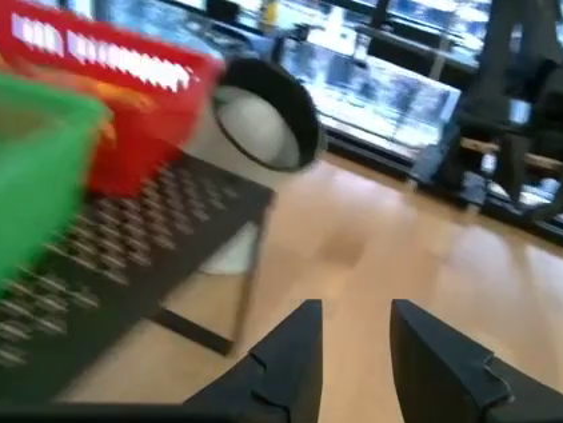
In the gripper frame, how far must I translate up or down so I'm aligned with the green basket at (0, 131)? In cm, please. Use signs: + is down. -3.9
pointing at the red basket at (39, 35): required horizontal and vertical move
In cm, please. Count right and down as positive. [-18.5, -8.8]
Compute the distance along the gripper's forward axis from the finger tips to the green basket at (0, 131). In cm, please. 8.7
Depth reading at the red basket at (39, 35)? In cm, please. 27.0
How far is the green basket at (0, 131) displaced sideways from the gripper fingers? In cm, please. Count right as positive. -14.2
